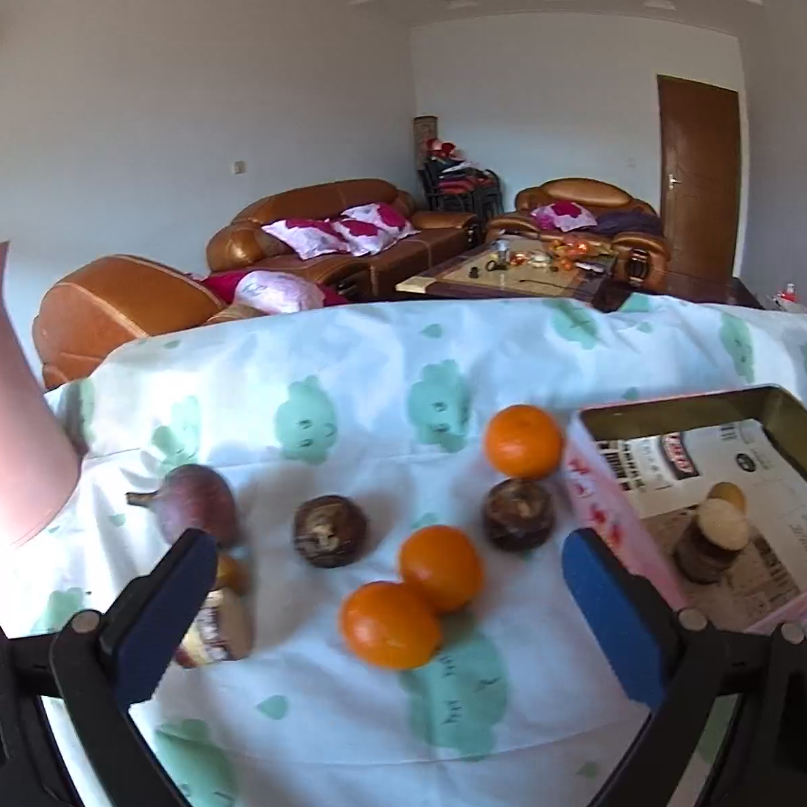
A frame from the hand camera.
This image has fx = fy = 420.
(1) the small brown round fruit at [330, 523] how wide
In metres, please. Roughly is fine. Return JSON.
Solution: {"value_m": 0.04}
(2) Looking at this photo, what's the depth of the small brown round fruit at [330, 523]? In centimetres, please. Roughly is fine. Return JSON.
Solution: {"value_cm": 19}
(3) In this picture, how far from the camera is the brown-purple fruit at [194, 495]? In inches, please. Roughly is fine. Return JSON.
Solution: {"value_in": 7}
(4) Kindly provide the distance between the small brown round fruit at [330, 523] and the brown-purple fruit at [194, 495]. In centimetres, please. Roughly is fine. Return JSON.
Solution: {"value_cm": 7}
